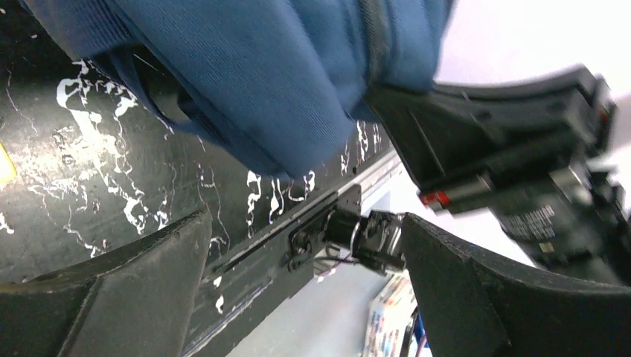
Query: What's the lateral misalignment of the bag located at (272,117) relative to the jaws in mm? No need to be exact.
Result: left: 11 millimeters
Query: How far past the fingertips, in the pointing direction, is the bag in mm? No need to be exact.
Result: 12 millimeters
